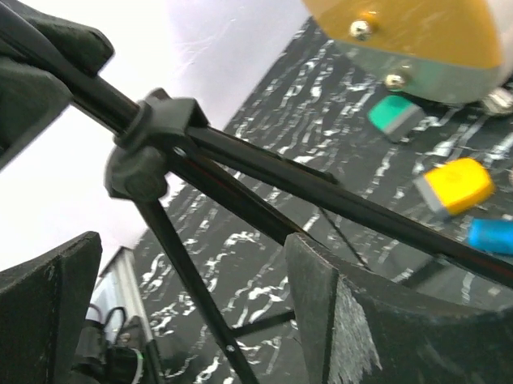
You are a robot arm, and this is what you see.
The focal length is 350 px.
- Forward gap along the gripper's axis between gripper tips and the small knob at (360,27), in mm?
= 248
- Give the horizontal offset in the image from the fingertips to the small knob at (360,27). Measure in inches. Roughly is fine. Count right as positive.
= 6
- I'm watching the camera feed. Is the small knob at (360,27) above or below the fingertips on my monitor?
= above
